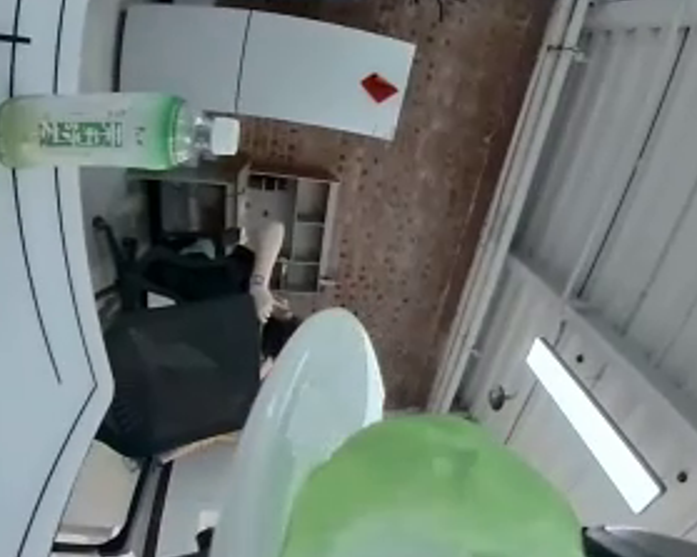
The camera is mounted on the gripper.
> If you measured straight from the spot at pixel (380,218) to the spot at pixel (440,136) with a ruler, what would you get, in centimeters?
About 73.9 centimeters apart.
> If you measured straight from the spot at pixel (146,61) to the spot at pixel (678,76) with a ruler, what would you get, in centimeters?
About 276.9 centimeters apart.
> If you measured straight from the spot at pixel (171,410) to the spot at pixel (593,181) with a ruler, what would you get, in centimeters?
About 263.4 centimeters apart.
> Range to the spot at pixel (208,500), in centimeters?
Close to 259.8 centimeters.
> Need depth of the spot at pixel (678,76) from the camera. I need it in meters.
Close to 1.537 meters.
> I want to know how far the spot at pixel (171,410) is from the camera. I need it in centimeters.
About 103.0 centimeters.
